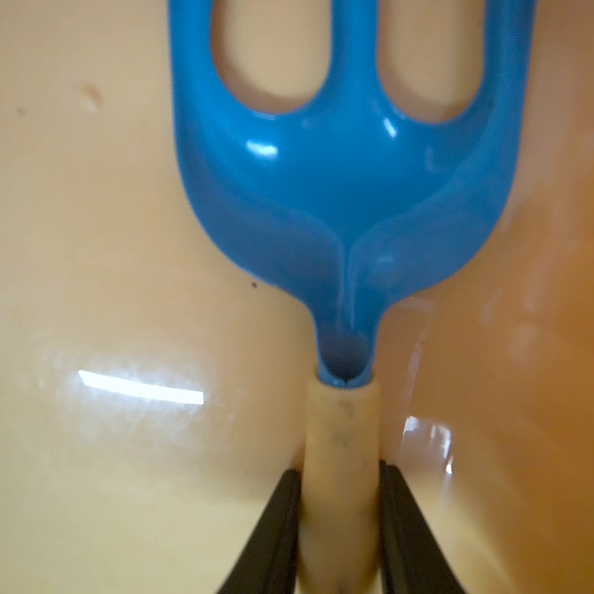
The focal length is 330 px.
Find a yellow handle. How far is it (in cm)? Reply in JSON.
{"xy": [338, 545], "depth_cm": 7.6}
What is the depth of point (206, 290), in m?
0.08
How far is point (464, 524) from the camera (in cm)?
10.6
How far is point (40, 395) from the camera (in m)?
0.08
